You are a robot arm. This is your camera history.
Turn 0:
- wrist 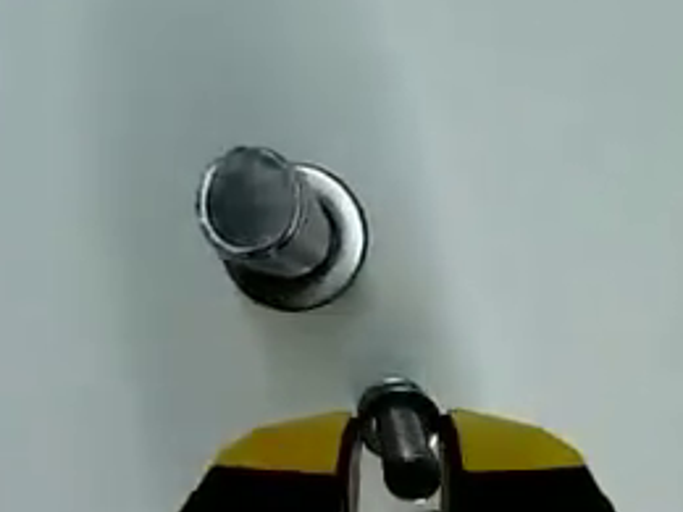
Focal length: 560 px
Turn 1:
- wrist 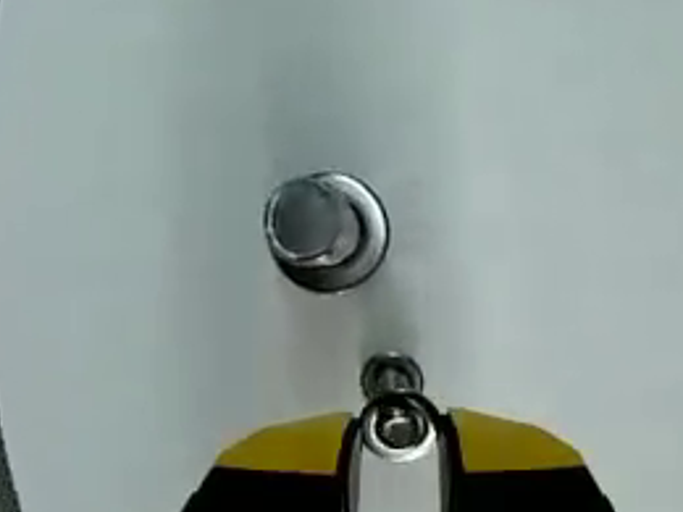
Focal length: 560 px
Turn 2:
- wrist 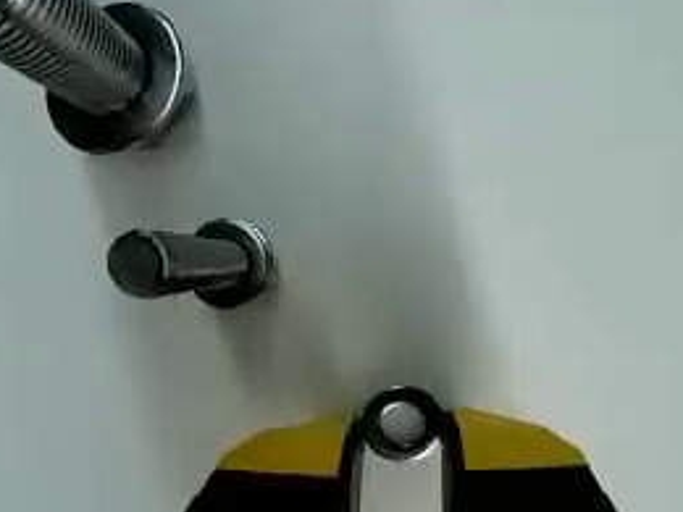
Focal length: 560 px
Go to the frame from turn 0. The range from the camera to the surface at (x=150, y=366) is fifteen centimetres.
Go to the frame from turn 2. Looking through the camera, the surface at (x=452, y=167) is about thirteen centimetres away.
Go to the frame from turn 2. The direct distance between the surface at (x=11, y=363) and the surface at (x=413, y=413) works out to eleven centimetres.
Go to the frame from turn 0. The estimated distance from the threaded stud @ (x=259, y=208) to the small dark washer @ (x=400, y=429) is seven centimetres.
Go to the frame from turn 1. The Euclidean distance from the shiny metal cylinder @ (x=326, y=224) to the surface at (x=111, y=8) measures fifteen centimetres.
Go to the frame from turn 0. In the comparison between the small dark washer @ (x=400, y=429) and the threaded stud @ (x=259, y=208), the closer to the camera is the threaded stud.
